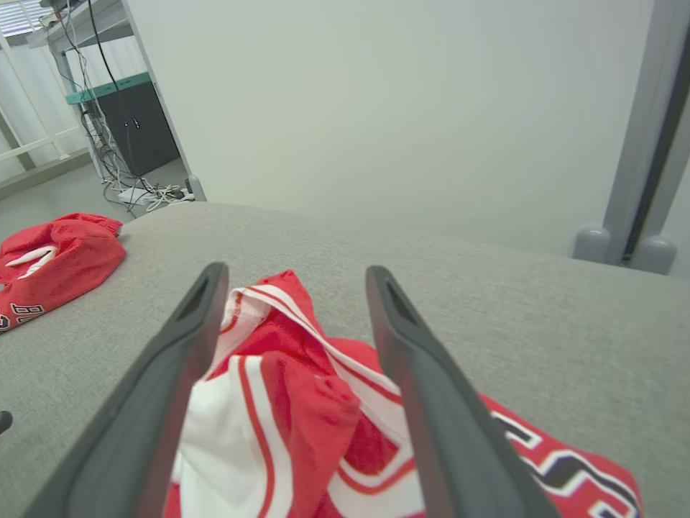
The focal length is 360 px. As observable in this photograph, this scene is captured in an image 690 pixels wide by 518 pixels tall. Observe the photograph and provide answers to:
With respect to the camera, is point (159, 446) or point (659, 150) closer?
point (159, 446)

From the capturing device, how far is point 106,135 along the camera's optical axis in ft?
5.380

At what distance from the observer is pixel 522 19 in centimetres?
45.0

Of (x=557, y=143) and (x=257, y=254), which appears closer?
(x=257, y=254)

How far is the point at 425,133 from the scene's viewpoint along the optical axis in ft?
1.927

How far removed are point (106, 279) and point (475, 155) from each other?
53.8cm

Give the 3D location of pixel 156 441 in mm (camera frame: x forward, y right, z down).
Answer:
(59, -34, 33)

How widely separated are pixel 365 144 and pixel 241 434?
1.944ft

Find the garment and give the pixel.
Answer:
[288,402]

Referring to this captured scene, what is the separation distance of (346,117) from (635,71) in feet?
1.313

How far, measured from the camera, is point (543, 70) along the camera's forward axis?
46.8cm

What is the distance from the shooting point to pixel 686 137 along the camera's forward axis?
1.422ft

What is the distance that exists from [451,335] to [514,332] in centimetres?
4.2

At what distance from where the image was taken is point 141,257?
40.2 cm

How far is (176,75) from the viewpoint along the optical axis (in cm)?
83.9

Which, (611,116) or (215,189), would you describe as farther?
(215,189)

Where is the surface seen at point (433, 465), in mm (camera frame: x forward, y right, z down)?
(64, 15, 36)

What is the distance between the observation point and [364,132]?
0.643 meters
